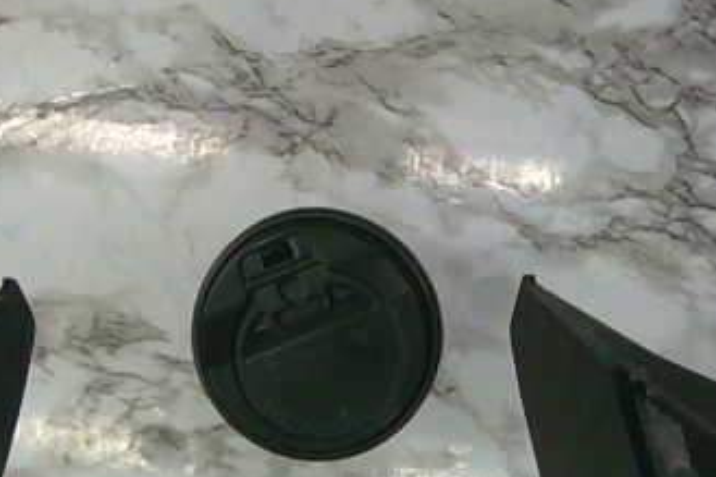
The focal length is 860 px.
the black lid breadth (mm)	85
